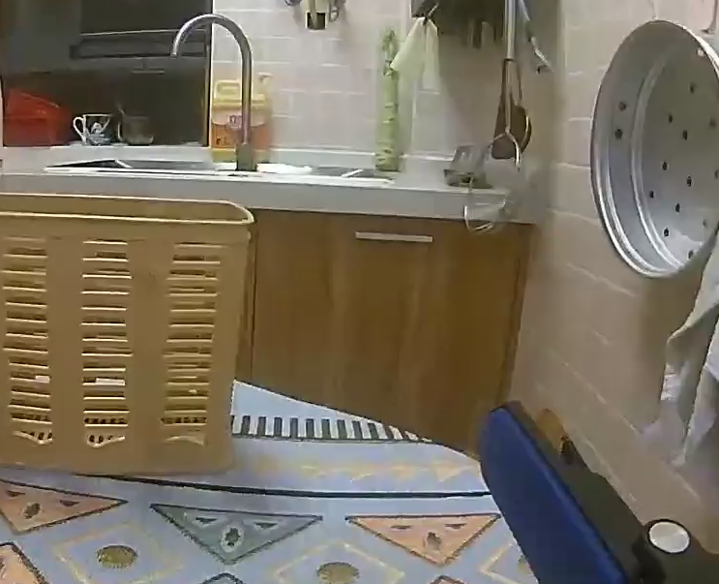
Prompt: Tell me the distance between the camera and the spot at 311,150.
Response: Looks like 62.8 in.

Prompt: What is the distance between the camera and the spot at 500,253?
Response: I'd estimate 43.6 in.

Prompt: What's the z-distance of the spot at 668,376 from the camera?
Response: I'd estimate 19.3 in.

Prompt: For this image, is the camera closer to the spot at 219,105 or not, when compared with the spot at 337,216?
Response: no

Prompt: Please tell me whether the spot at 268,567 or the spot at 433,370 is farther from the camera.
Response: The more distant is the spot at 433,370.

